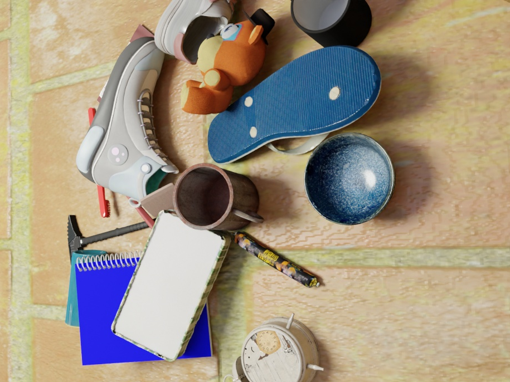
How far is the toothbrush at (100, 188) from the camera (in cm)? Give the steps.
Edges: (91, 107), (106, 217)
True size across the view ≈ 19.9 cm
Size in the image = √((106 - 91)² + (217 - 107)²) = 111 px
Focal length ≈ 510 px
Depth = focal length · true size / size in the image = 510 · 19.9 / 111 = 91.4 cm
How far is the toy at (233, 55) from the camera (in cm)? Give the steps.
Edges: (268, 14), (183, 110)
True size across the view ≈ 18.4 cm
Size in the image = √((268 - 183)² + (110 - 14)²) = 128 px
Depth = focal length · true size / size in the image = 510 · 18.4 / 128 = 73.3 cm
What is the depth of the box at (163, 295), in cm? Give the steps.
Edges: (197, 229), (146, 350)
True size across the view ≈ 19.8 cm
Size in the image = √((197 - 146)² + (350 - 229)²) = 131 px
Depth = focal length · true size / size in the image = 510 · 19.8 / 131 = 77.1 cm
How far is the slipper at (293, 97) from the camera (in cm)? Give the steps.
Edges: (214, 161), (373, 59)
True size across the view ≈ 26.0 cm
Size in the image = √((373 - 214)² + (161 - 59)²) = 189 px
Depth = focal length · true size / size in the image = 510 · 26.0 / 189 = 70.2 cm
